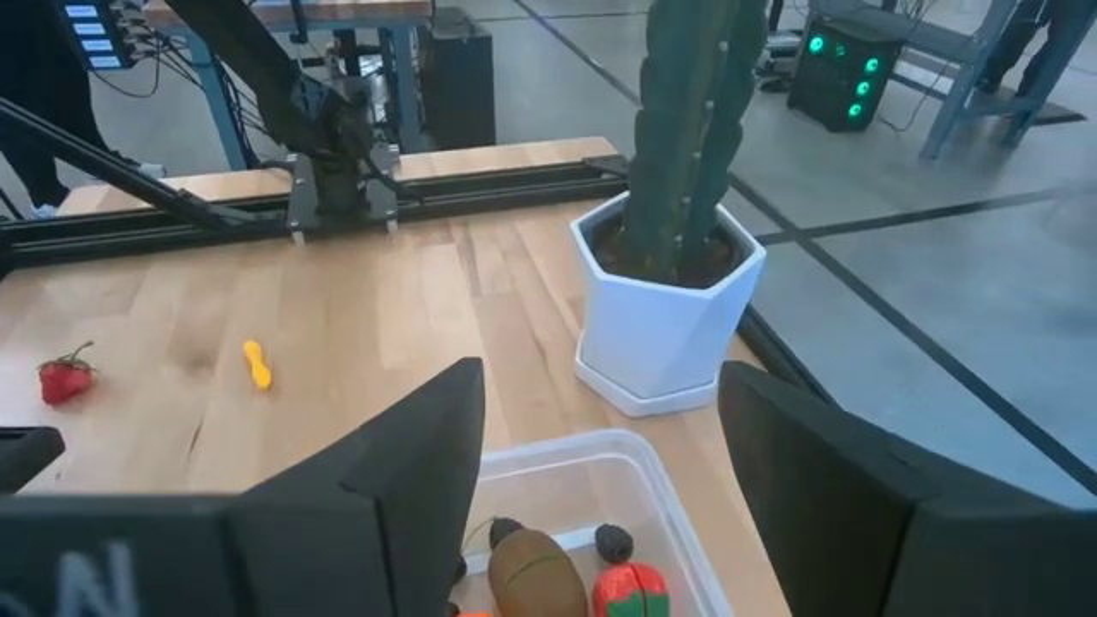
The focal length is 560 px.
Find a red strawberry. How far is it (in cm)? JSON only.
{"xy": [67, 377], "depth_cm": 44.6}
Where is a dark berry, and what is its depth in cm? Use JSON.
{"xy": [612, 544], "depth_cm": 35.2}
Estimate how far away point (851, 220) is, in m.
2.40
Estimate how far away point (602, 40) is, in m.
4.40
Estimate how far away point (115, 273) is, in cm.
58.1
